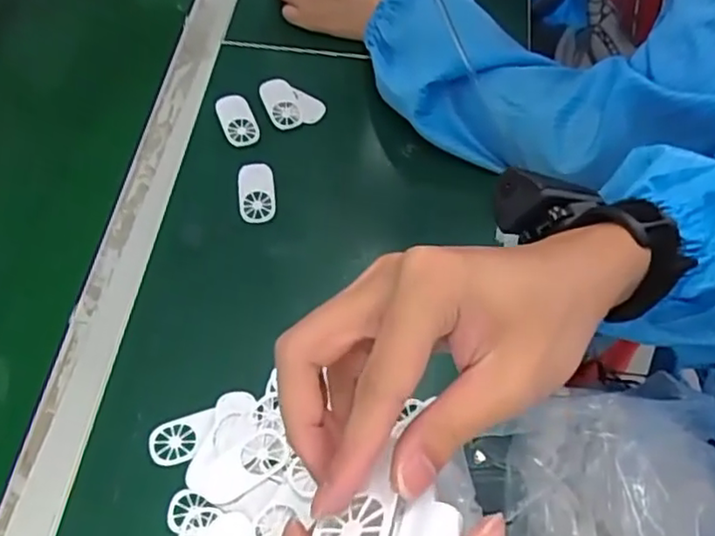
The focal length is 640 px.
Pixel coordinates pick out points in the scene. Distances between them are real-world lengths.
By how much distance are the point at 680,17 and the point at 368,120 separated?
260 mm

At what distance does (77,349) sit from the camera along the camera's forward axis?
467 mm

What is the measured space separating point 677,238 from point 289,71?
41.1 centimetres

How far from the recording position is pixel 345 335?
247 millimetres

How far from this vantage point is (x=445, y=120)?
53.7 centimetres

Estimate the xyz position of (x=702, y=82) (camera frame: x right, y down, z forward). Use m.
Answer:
(0.232, -0.125, 0.431)

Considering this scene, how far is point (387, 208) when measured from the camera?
1.814 ft

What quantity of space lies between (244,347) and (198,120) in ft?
0.75

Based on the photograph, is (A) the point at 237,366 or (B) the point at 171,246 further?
(B) the point at 171,246

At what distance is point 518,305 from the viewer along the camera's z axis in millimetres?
247

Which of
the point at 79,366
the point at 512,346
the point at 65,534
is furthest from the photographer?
the point at 79,366

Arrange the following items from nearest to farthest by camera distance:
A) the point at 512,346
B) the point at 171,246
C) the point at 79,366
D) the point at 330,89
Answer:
the point at 512,346 < the point at 79,366 < the point at 171,246 < the point at 330,89

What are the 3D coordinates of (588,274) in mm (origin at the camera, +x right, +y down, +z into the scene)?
(99, 3, 276)

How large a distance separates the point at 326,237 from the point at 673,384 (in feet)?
0.90

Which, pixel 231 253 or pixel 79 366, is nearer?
pixel 79 366

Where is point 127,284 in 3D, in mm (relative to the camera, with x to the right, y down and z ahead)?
(-177, 12, 491)

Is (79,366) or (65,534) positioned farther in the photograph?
(79,366)

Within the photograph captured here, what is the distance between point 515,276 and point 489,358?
34mm

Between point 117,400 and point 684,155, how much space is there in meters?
0.39

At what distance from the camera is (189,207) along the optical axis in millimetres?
528

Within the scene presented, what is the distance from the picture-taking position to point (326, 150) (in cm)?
56.5

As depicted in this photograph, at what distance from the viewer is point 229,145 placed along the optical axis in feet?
1.84

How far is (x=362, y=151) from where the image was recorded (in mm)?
572
